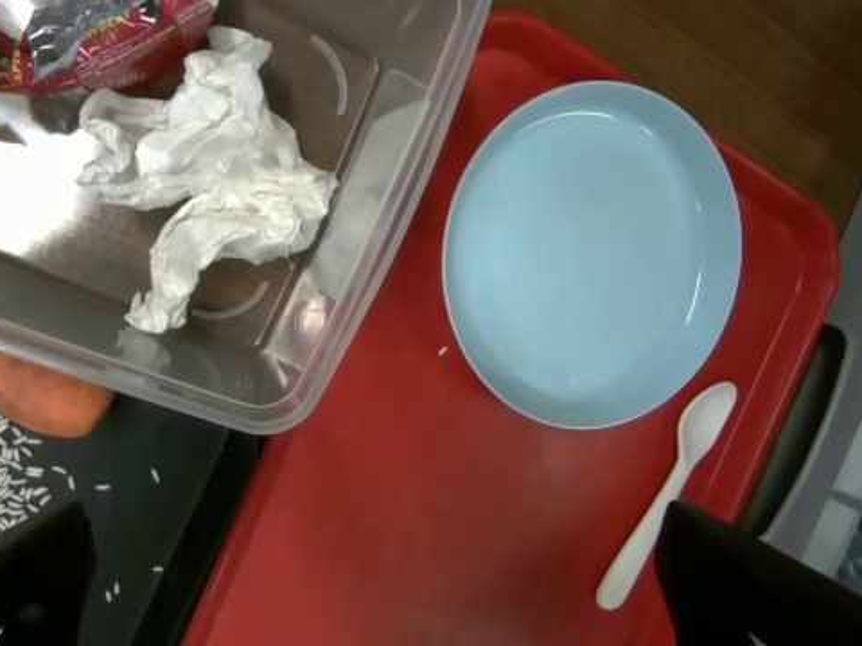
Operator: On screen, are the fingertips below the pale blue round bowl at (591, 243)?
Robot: yes
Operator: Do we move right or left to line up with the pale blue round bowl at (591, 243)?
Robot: right
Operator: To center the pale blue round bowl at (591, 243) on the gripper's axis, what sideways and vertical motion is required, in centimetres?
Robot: right: 12.0 centimetres, down: 3.1 centimetres
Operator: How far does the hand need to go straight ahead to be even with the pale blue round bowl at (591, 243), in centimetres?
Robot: 24.6 centimetres
